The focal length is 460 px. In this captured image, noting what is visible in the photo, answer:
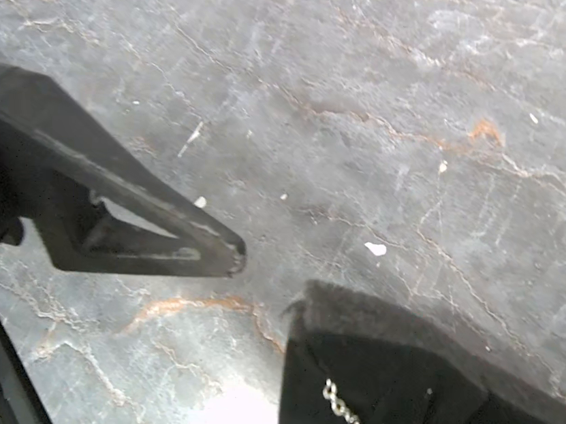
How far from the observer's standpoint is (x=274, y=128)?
0.949 ft

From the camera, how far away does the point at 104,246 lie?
0.580 feet

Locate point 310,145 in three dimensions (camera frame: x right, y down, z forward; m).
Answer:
(0.018, -0.037, 0.273)

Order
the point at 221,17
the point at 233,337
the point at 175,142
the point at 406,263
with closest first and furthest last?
1. the point at 406,263
2. the point at 233,337
3. the point at 175,142
4. the point at 221,17

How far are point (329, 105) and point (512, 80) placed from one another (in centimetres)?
10.6

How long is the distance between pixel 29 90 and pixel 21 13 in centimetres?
34.8

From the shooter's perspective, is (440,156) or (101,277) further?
(101,277)

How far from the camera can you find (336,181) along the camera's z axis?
25.8cm

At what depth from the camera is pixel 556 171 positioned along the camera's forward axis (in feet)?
0.666

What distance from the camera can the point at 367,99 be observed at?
266 millimetres

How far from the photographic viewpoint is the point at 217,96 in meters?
0.318

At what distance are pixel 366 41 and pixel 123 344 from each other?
219 millimetres

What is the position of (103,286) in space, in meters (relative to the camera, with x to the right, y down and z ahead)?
(-0.103, 0.042, 0.307)

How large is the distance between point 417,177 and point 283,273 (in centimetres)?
8.8

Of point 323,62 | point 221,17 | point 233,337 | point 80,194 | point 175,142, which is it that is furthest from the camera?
point 221,17

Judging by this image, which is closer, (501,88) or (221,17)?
(501,88)

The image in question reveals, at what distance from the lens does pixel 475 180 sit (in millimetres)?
221

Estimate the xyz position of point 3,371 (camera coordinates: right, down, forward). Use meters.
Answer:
(-0.160, 0.089, 0.317)

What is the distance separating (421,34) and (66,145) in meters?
0.202

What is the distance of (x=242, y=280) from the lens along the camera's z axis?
26.4cm

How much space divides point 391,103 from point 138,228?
152 mm

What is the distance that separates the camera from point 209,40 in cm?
33.9

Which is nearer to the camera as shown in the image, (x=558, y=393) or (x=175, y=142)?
(x=558, y=393)
